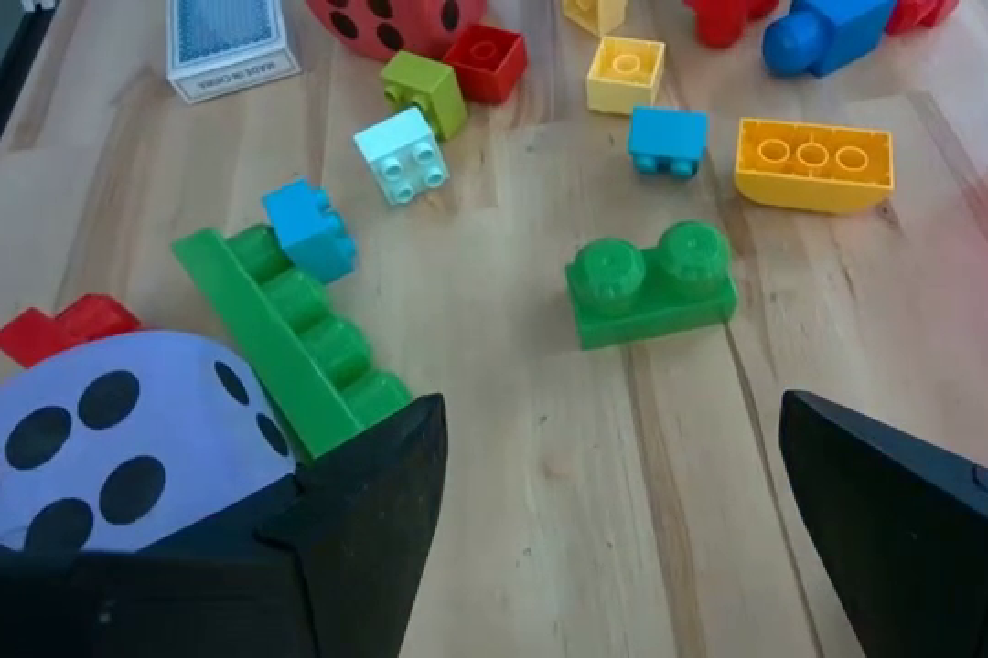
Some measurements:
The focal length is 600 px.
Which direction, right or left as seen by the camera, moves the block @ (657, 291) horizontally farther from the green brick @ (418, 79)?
right
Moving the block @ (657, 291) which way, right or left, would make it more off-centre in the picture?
right
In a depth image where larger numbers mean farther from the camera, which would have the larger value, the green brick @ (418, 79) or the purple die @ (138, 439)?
the green brick
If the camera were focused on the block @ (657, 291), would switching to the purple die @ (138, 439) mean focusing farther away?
no
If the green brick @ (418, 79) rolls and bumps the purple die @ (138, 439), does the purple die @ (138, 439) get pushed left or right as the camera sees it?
left
